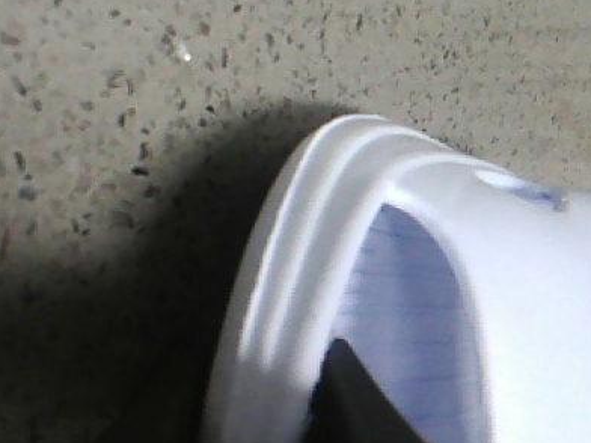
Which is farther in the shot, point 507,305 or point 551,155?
point 551,155

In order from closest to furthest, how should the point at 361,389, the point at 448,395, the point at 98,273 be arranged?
the point at 361,389 < the point at 98,273 < the point at 448,395

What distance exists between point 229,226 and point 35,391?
0.152ft

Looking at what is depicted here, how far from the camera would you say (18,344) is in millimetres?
109

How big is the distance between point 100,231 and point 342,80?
0.233 feet

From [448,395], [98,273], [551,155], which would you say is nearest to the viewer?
[98,273]

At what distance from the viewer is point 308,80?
0.507 feet

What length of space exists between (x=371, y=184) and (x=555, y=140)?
0.173m

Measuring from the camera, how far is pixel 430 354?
0.145m

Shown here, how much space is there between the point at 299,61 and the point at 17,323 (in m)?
0.077

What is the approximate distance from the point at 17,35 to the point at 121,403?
0.062 metres

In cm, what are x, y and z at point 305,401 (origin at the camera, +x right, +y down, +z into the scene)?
(0.1, 2.3, 9.9)

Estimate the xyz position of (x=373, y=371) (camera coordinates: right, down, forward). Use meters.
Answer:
(0.015, 0.029, 0.148)

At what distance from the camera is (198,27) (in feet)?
0.422

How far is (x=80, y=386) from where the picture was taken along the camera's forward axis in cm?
11.9

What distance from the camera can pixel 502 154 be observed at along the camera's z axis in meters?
0.236

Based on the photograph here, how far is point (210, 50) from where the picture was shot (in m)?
0.132

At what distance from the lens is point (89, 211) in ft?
0.378

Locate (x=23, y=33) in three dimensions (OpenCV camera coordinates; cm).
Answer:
(-3.8, -2.6, 10.2)

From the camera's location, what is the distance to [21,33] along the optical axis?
102mm

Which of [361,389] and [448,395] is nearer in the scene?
[361,389]

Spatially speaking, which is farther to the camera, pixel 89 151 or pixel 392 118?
pixel 392 118

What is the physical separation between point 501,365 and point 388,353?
2.1cm
